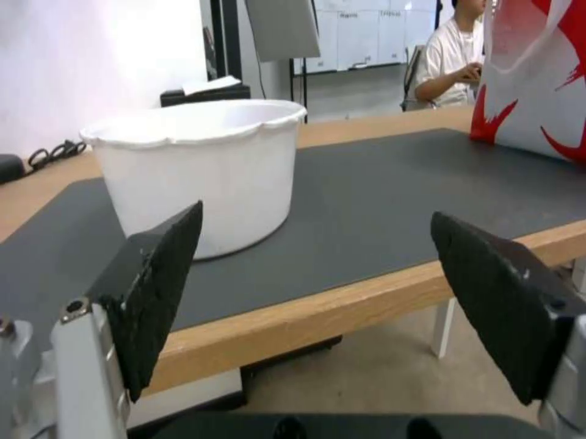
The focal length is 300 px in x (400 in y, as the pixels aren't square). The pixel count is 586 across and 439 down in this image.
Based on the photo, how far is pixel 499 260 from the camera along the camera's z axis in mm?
92

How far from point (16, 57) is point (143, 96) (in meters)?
0.263

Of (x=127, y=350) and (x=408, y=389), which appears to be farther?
(x=408, y=389)

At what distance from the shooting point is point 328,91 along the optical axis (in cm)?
314.8

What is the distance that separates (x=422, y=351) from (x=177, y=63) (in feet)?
4.051

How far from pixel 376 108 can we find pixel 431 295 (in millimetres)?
3340

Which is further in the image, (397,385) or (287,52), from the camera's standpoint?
(287,52)

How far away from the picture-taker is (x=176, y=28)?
74.4 cm

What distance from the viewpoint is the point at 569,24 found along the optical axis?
0.395m

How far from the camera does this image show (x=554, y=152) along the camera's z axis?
0.477 metres

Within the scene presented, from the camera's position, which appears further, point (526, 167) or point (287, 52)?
point (287, 52)

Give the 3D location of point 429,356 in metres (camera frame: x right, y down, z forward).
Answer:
(0.582, 0.433, 1.246)

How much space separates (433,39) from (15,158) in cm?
227.6

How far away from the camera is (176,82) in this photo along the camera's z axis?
775mm

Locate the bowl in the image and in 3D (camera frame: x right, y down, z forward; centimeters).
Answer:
[195, 165], at (-8.3, -3.6, 25.6)

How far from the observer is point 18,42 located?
665 millimetres

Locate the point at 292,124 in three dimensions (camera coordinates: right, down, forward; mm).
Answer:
(1, -76, 310)

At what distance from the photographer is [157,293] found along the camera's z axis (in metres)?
0.097
